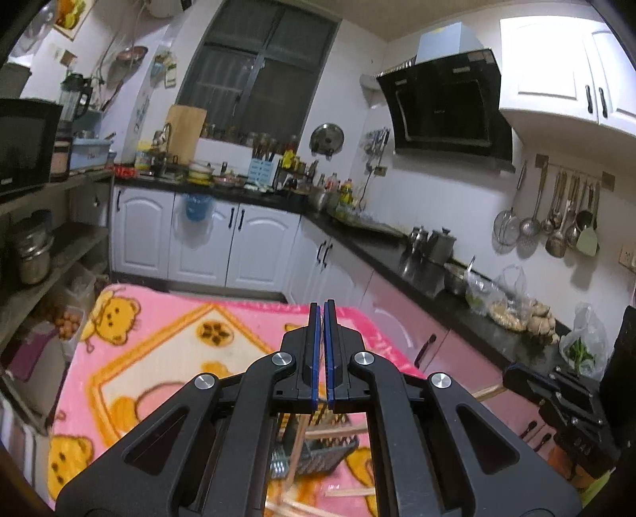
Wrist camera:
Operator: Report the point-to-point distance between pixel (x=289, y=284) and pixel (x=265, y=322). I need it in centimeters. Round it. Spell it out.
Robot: One hundred five centimetres.
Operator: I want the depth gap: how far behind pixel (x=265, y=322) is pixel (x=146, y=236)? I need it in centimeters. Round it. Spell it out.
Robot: Sixty-three centimetres.
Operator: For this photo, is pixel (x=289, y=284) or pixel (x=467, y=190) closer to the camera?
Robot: Pixel (x=467, y=190).
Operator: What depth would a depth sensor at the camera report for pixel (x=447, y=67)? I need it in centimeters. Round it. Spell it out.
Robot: Eighty-one centimetres.
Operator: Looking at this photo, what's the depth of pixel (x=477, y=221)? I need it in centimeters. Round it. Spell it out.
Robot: One hundred four centimetres.
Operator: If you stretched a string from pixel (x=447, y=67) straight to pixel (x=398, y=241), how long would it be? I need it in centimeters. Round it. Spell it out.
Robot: One hundred one centimetres.
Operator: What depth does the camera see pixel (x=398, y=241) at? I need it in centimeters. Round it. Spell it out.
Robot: One hundred thirty-five centimetres.
